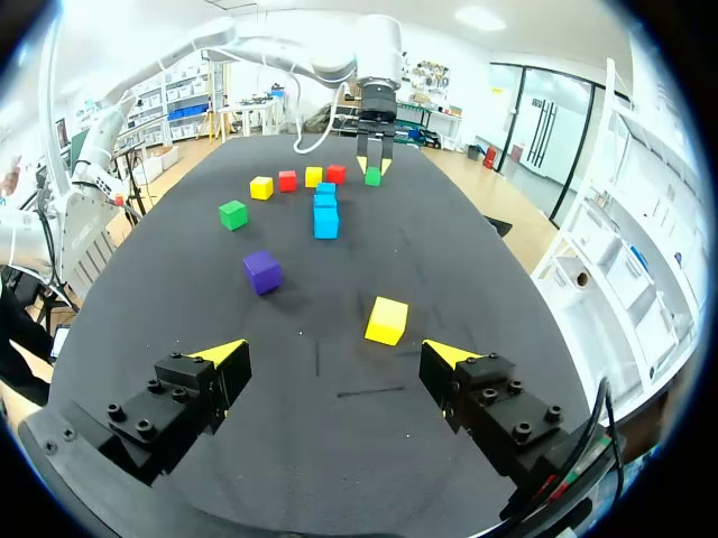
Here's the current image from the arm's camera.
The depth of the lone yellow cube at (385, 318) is 19.5cm.
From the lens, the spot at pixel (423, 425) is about 15.1cm away.
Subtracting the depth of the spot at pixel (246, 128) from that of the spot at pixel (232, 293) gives -205.0cm.
